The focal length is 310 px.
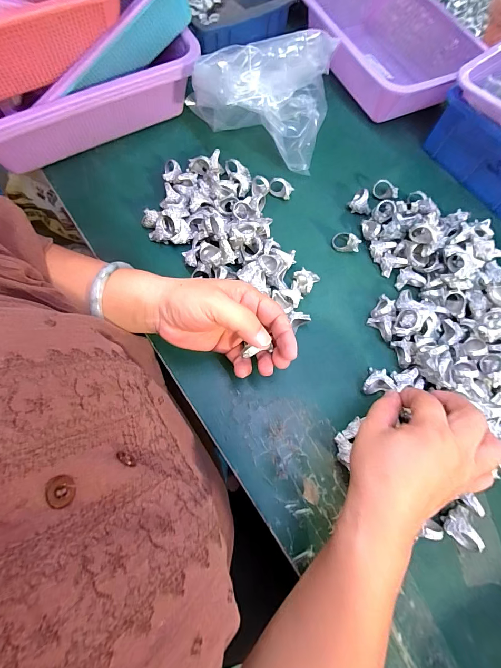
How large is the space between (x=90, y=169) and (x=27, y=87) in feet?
0.34

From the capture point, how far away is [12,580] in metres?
0.13

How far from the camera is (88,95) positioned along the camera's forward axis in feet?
1.03

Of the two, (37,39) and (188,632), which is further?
(37,39)

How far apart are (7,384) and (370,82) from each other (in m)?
0.53

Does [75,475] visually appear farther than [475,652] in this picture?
No

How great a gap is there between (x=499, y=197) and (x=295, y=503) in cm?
45.5

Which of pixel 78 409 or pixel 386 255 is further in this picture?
pixel 386 255

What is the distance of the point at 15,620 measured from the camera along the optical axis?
0.401 feet

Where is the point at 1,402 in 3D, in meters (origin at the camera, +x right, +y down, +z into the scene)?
(-0.120, 0.030, 0.152)

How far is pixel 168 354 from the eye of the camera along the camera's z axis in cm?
33.9

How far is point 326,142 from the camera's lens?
43.6cm

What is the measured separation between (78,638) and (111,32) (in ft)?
1.52

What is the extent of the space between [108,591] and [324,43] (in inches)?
20.83

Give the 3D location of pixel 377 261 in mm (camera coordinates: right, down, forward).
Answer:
(156, -95, 382)

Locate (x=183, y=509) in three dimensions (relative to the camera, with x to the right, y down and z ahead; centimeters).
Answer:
(-4.0, 9.9, 19.4)

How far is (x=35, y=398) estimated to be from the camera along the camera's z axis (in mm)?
163

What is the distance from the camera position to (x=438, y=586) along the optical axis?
0.30 m

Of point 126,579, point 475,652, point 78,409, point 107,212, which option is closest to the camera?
point 126,579

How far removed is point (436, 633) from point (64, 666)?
0.996 ft

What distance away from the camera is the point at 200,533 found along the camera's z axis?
7.54 inches

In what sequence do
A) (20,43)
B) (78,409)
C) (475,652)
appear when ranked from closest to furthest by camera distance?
(78,409) < (20,43) < (475,652)

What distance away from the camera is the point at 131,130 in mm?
405
